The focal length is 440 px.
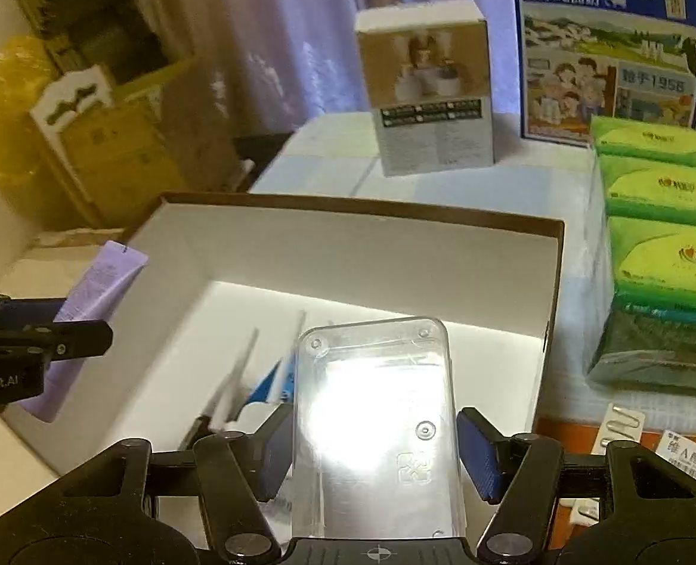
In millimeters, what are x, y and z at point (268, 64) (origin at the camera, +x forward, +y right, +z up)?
(1543, -313, 831)

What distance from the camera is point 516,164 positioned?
494 millimetres

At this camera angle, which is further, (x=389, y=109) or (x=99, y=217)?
(x=99, y=217)

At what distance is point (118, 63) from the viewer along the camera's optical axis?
1.47 m

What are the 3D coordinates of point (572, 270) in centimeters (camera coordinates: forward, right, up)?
(36.6, 20.1, 1.3)

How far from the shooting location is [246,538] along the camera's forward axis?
0.189 ft

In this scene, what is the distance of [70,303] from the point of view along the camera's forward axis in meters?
0.22

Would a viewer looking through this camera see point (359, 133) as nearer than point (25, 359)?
No

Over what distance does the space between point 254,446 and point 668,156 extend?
389mm

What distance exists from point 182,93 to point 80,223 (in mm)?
598

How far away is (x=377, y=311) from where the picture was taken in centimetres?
38.2

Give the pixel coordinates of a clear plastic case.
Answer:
(377, 427)

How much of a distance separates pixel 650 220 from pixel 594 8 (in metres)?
0.28

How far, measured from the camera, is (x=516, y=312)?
314 mm

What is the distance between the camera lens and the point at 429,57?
0.41m

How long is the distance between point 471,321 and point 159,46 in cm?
186.7

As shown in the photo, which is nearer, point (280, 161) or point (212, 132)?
point (280, 161)

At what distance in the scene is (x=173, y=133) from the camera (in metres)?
1.02
